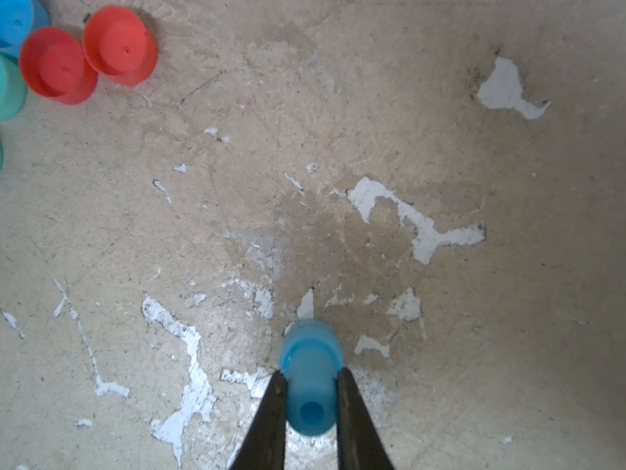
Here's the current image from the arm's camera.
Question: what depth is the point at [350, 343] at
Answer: 0.121 meters

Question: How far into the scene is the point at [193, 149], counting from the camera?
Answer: 0.115 meters

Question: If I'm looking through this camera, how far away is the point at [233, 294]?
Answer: 0.119 meters

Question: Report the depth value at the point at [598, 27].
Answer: 0.116 meters

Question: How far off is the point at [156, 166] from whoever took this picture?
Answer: 0.115 meters

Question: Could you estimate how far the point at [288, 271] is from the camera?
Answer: 0.119 meters

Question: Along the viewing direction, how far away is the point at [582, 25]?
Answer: 0.116 meters

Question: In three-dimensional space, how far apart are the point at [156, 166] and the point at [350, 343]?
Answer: 0.113 meters

